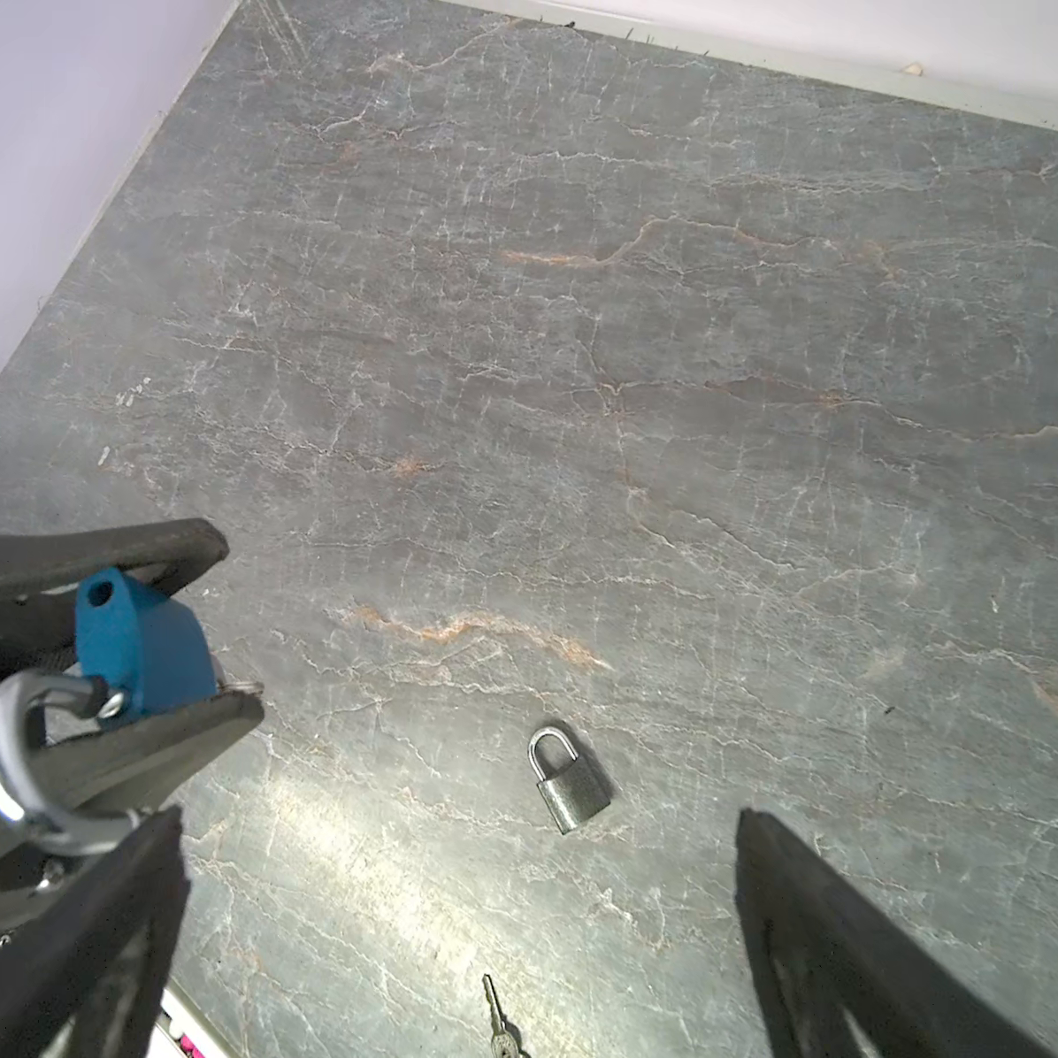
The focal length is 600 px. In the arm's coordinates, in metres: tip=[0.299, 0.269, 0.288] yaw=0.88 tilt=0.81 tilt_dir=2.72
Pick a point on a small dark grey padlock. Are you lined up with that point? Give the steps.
Small dark grey padlock: at (575, 794)
Spot straight below the gripper: (574, 744)
Offset right in the image ≈ -0.001 m
Offset up in the image ≈ -0.025 m
Image right, in the arm's axes = (cos(yaw), sin(yaw)) = (cos(0.88), sin(0.88)) = (0.637, 0.771)
Image up, in the arm's axes = (-sin(yaw), cos(yaw)) = (-0.771, 0.637)
Move = offset right × image right + offset up × image up = -0.001 × (0.637, 0.771) + (-0.025) × (-0.771, 0.637) = (0.019, -0.017) m
New position = tip + move = (0.299, 0.269) + (0.019, -0.017) = (0.318, 0.252) m
Distance to move = √(0.019² + (-0.017)²) = 0.025 m
Lined up (within 0.02 m)? 0.025 ≥ 0.02, so no
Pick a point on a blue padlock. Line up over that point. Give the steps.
Blue padlock: at (139, 632)
Spot straight below the gripper: (574, 744)
Offset right in the image ≈ -0.078 m
Offset up in the image ≈ 0.035 m
Image right, in the arm's axes = (cos(yaw), sin(yaw)) = (cos(0.88), sin(0.88)) = (0.637, 0.771)
Image up, in the arm's axes = (-sin(yaw), cos(yaw)) = (-0.771, 0.637)
Move = offset right × image right + offset up × image up = -0.078 × (0.637, 0.771) + 0.035 × (-0.771, 0.637) = (-0.077, -0.038) m
New position = tip + move = (0.299, 0.269) + (-0.077, -0.038) = (0.222, 0.231) m
Distance to move = √((-0.077)² + (-0.038)²) = 0.086 m
Lined up already (within 0.02 m)? 0.086 ≥ 0.02, so no
